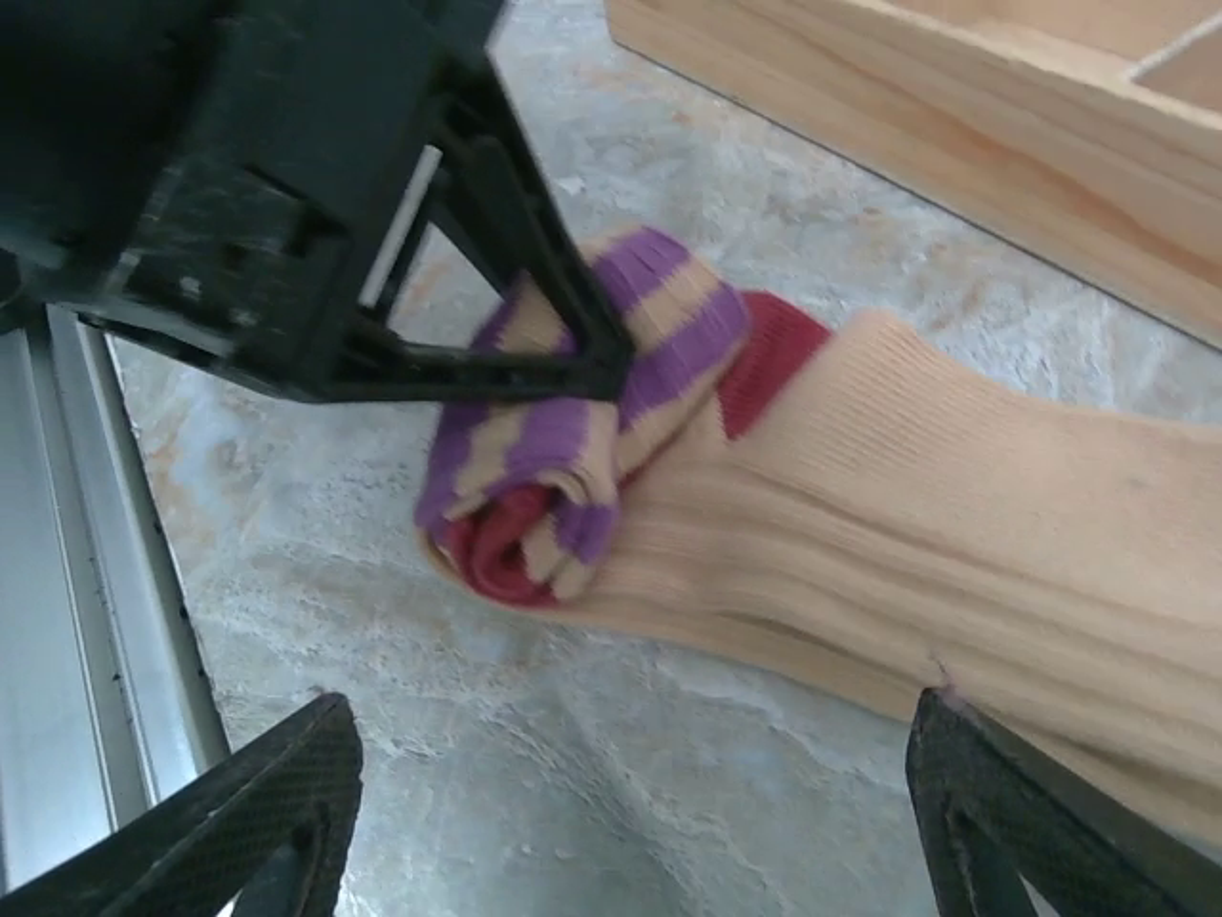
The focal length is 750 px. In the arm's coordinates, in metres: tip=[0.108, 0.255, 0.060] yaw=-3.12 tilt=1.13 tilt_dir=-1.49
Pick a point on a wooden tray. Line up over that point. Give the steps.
Wooden tray: at (1058, 123)
Going straight down, the gripper lands at: (671, 830)
Offset right in the picture ≈ 0.110 m
Offset up in the picture ≈ 0.155 m
Picture right, in the arm's axes = (cos(yaw), sin(yaw)) = (cos(-3.12), sin(-3.12)) = (-1.000, -0.022)
Picture up, in the arm's axes = (-sin(yaw), cos(yaw)) = (0.022, -1.000)
Move = offset right × picture right + offset up × picture up = 0.110 × (-1.000, -0.022) + 0.155 × (0.022, -1.000) = (-0.107, -0.157) m
Target = tip + move = (0.108, 0.255) + (-0.107, -0.157) = (0.001, 0.098) m
Length of the move = √((-0.107)² + (-0.157)²) = 0.190 m
Already lined up (within 0.02 m)? 0.190 ≥ 0.02, so no
